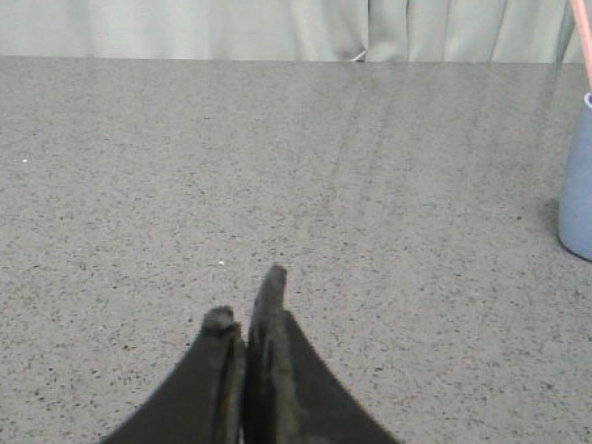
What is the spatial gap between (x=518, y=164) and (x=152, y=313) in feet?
1.249

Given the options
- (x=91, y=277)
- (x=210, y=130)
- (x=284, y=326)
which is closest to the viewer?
(x=284, y=326)

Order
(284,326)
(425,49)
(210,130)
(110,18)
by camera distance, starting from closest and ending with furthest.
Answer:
(284,326) < (210,130) < (110,18) < (425,49)

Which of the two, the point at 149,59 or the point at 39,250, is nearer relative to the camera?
the point at 39,250

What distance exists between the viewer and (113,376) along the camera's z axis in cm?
32.7

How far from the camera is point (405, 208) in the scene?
1.669 ft

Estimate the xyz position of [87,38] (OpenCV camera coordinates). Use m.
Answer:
(-0.249, -0.218, 0.750)

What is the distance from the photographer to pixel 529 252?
0.470 m

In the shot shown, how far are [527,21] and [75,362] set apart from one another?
2.495ft

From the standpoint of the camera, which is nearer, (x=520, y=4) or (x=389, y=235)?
(x=389, y=235)

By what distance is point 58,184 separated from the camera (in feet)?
1.616

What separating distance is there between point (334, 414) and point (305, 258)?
1.155 feet

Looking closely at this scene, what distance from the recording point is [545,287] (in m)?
0.433

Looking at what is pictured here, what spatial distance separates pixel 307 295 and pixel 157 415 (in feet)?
1.062

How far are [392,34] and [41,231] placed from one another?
0.553m

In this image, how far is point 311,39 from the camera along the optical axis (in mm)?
814

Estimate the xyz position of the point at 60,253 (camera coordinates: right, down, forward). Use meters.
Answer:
(-0.154, 0.021, 0.414)

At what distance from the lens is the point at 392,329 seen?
1.253 feet

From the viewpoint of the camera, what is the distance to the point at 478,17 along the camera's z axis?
84.4cm

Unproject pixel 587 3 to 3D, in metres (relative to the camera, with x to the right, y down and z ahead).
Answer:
(0.380, -0.287, 0.868)

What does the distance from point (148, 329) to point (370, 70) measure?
1.779ft

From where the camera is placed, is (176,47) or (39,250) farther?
(176,47)

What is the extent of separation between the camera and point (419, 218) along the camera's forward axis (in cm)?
49.8
